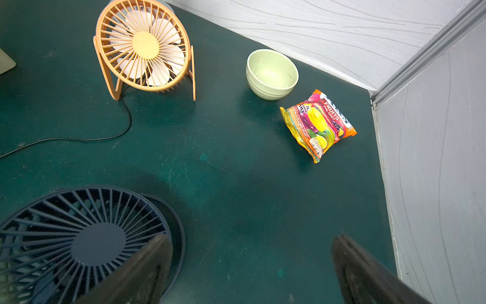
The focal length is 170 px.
State whether the orange desk fan seen at column 143, row 46 appears left or right of the gripper.
For alignment with the orange desk fan seen at column 143, row 46, the direction of travel is left.

State whether the navy desk fan seen at column 78, row 242 appears left or right of the gripper.
For alignment with the navy desk fan seen at column 78, row 242, the direction of travel is left.

if the hand moves 1 centimeter straight ahead, does it still fall short of the navy desk fan seen at column 78, row 242
(Y/N)
Y

